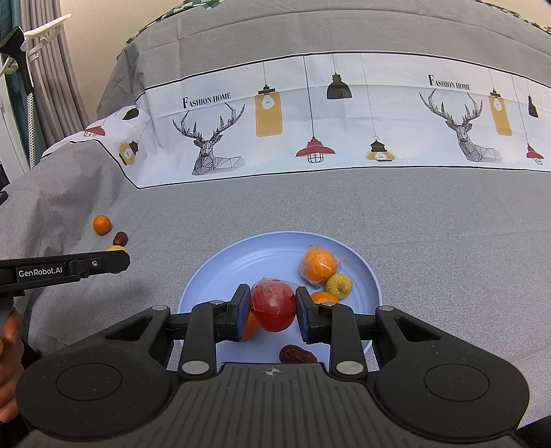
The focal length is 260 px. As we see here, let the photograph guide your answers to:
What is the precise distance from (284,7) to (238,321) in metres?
0.703

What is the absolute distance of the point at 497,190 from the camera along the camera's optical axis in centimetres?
35.8

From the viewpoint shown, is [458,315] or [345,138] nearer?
[458,315]

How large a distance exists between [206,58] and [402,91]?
488 millimetres

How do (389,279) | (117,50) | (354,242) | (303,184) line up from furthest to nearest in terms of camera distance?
1. (117,50)
2. (303,184)
3. (354,242)
4. (389,279)

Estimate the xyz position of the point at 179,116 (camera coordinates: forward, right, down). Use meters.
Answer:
(0.613, -0.249, -0.281)

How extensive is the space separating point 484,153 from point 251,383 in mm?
669

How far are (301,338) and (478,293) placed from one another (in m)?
0.205

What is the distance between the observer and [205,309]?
0.092 metres

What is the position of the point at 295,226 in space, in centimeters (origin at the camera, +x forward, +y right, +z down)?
(37.3, 2.8, 0.3)

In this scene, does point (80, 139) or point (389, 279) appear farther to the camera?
point (80, 139)

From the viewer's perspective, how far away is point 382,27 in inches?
18.48

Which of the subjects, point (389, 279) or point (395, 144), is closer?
point (389, 279)

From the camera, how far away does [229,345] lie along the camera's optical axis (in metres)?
0.232

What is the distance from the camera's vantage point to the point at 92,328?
259 millimetres

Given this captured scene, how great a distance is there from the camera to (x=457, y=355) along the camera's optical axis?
2.07 inches

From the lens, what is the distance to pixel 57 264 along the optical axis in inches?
4.88

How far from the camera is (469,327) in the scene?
0.193 meters

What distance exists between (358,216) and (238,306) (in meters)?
0.298

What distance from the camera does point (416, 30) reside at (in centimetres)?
45.2

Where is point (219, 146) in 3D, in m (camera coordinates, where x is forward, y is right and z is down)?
(0.598, -0.133, -0.185)

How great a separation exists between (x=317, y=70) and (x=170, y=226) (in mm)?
468

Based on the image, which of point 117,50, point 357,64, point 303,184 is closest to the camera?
point 303,184
